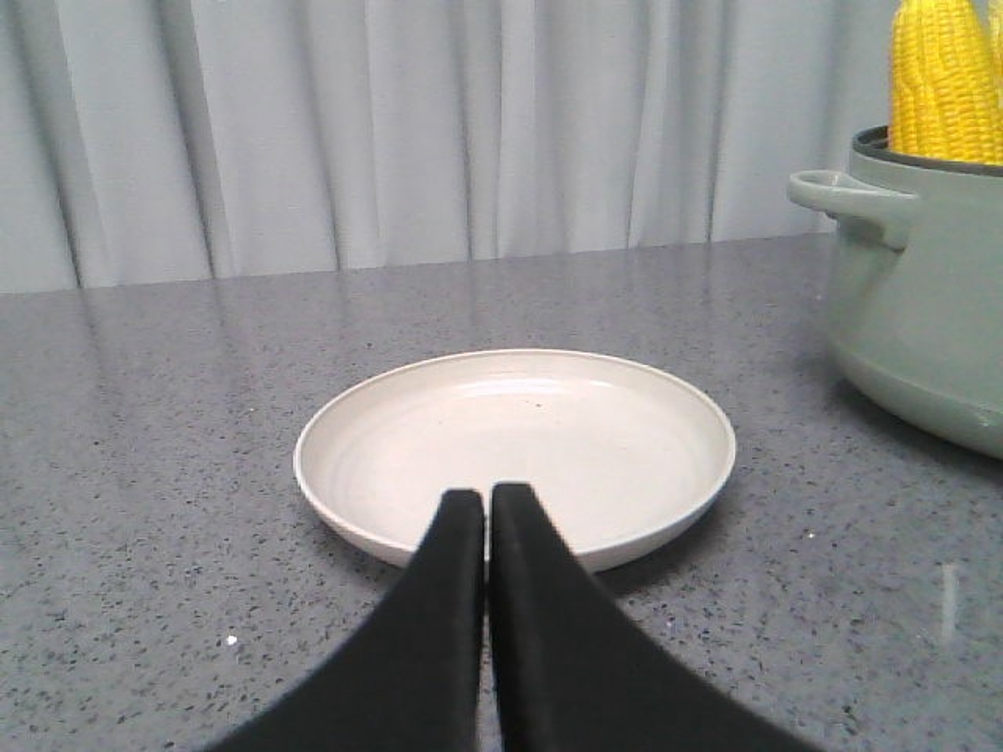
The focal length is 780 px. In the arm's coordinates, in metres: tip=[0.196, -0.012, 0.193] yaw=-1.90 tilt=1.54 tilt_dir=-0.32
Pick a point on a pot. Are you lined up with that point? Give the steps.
Pot: pixel (914, 298)
Spot straight below the gripper: below the picture
Offset right in the picture ≈ 0.189 m
Offset up in the picture ≈ 0.226 m
Picture right, in the arm's axes = (cos(yaw), sin(yaw)) = (cos(-1.90), sin(-1.90)) = (-0.323, -0.946)
Picture up, in the arm's axes = (-sin(yaw), cos(yaw)) = (0.946, -0.323)
Move = offset right × picture right + offset up × picture up = 0.189 × (-0.323, -0.946) + 0.226 × (0.946, -0.323) = (0.153, -0.252) m
Goal = tip + move = (0.196, -0.012) + (0.153, -0.252) = (0.349, -0.264) m
Length of the move = √(0.153² + (-0.252)²) = 0.295 m
Lined up (within 0.02 m)? 0.295 ≥ 0.02, so no
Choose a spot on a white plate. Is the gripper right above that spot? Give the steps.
White plate: pixel (624, 450)
Spot straight below the gripper: below the picture
Offset right in the picture ≈ 0.062 m
Offset up in the picture ≈ 0.227 m
Picture right, in the arm's axes = (cos(yaw), sin(yaw)) = (cos(-1.90), sin(-1.90)) = (-0.323, -0.946)
Picture up, in the arm's axes = (-sin(yaw), cos(yaw)) = (0.946, -0.323)
Move = offset right × picture right + offset up × picture up = 0.062 × (-0.323, -0.946) + 0.227 × (0.946, -0.323) = (0.195, -0.132) m
Goal = tip + move = (0.196, -0.012) + (0.195, -0.132) = (0.391, -0.144) m
Length of the move = √(0.195² + (-0.132)²) = 0.235 m
Lined up (within 0.02 m)? 0.235 ≥ 0.02, so no
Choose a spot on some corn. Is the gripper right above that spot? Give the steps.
Corn: pixel (945, 93)
Spot straight below the gripper: below the picture
Offset right in the picture ≈ 0.225 m
Offset up in the picture ≈ 0.289 m
Picture right, in the arm's axes = (cos(yaw), sin(yaw)) = (cos(-1.90), sin(-1.90)) = (-0.323, -0.946)
Picture up, in the arm's axes = (-sin(yaw), cos(yaw)) = (0.946, -0.323)
Move = offset right × picture right + offset up × picture up = 0.225 × (-0.323, -0.946) + 0.289 × (0.946, -0.323) = (0.201, -0.306) m
Goal = tip + move = (0.196, -0.012) + (0.201, -0.306) = (0.397, -0.318) m
Length of the move = √(0.201² + (-0.306)²) = 0.366 m
Lined up (within 0.02 m)? 0.366 ≥ 0.02, so no
